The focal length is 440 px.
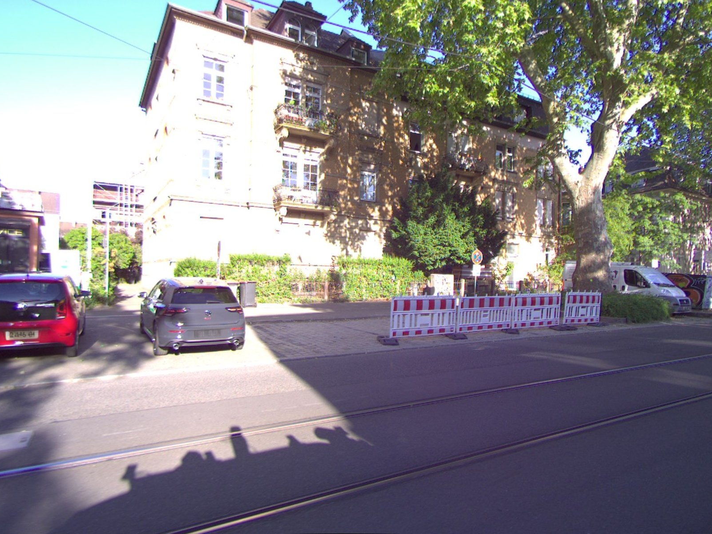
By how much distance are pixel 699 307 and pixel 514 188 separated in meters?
15.3

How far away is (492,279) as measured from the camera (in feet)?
98.6

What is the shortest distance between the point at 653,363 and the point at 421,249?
16.2 m

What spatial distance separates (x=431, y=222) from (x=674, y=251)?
36653mm

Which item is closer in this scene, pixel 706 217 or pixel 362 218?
pixel 362 218

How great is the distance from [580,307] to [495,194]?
751 inches

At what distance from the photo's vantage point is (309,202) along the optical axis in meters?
22.5

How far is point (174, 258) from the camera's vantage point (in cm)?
2040

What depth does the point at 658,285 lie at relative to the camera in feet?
62.1

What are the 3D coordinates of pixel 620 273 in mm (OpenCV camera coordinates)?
(11859, 270, 19899)

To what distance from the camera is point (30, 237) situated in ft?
89.1

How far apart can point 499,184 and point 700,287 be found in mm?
14580

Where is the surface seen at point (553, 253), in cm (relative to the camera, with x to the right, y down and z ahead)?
(1584, -105, 3556)

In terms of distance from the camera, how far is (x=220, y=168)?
2168 centimetres

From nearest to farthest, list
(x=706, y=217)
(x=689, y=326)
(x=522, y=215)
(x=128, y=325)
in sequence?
(x=128, y=325)
(x=689, y=326)
(x=522, y=215)
(x=706, y=217)

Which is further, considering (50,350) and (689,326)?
(689,326)

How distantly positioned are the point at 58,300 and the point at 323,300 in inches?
528

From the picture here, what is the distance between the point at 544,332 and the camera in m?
12.9

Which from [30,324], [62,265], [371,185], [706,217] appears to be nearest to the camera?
[30,324]

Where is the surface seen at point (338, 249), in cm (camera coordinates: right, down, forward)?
(-99, -94, 2479)

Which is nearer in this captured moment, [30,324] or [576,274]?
[30,324]

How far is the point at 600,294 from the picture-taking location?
17225 mm

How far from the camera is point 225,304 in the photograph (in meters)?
8.59
